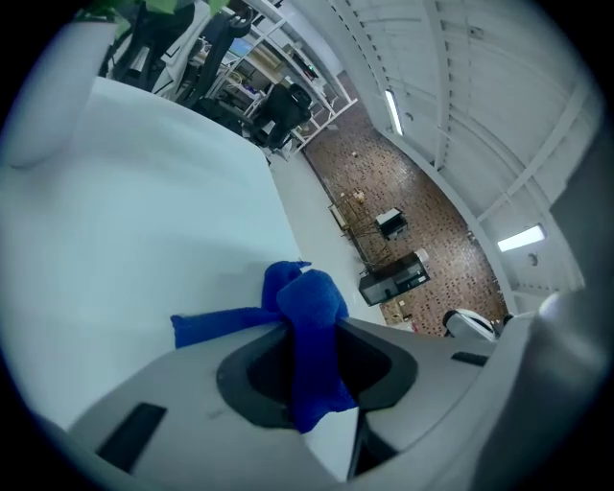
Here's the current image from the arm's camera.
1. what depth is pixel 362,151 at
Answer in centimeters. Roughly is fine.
367 cm, roughly.
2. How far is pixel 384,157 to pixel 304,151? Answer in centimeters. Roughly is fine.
It comes to 273 cm.
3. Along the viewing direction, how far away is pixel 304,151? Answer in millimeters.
It's about 4653 mm away.
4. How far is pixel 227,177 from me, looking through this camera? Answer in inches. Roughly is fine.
6 in, roughly.
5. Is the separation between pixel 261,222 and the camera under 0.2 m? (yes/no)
yes
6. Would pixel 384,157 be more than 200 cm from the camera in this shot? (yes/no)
yes
